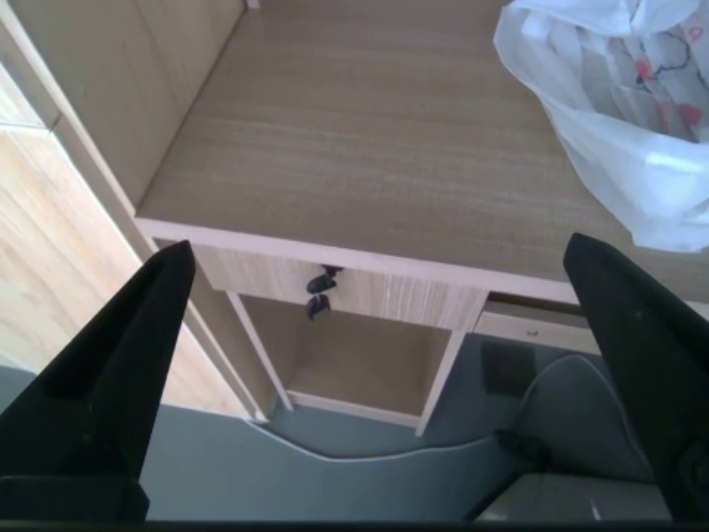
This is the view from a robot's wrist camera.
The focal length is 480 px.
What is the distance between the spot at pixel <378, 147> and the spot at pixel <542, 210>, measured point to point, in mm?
Best guess: 148 millimetres.
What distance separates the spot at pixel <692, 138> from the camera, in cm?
Estimated at 42.2 centimetres.
